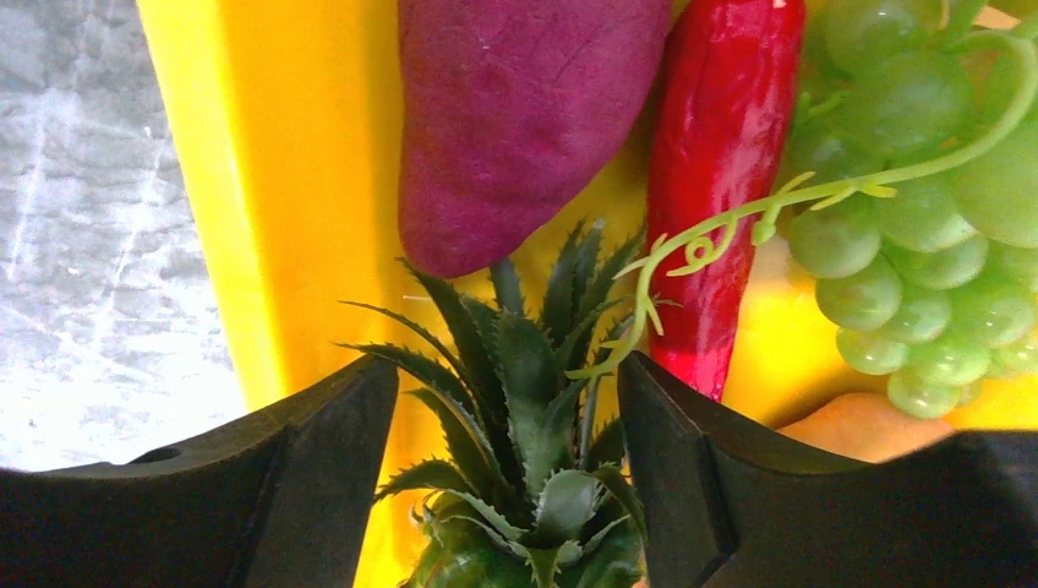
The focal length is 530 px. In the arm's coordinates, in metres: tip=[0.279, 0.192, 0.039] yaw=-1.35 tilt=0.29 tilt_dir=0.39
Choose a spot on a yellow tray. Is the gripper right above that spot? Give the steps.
Yellow tray: at (279, 80)
Where the gripper would land: (508, 358)
Offset right in the picture ≈ -0.034 m
Offset up in the picture ≈ 0.078 m
Picture right, in the arm's axes = (cos(yaw), sin(yaw)) = (cos(-1.35), sin(-1.35)) = (0.219, -0.976)
Picture up, in the arm's axes = (-sin(yaw), cos(yaw)) = (0.976, 0.219)
Move = offset right * picture right + offset up * picture up = -0.034 * (0.219, -0.976) + 0.078 * (0.976, 0.219) = (0.069, 0.050) m
Goal = tip + move = (0.279, 0.192) + (0.069, 0.050) = (0.348, 0.242) m
Distance to move = sqrt(0.069^2 + 0.050^2) = 0.085 m
Lined up (within 0.02 m)? 0.085 >= 0.02, so no
